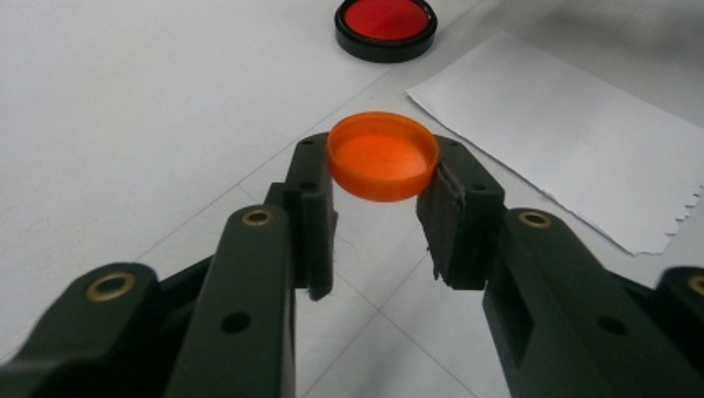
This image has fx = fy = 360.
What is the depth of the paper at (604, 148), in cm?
19.8
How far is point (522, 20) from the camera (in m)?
0.262
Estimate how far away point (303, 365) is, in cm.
13.4
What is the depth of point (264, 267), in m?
0.064
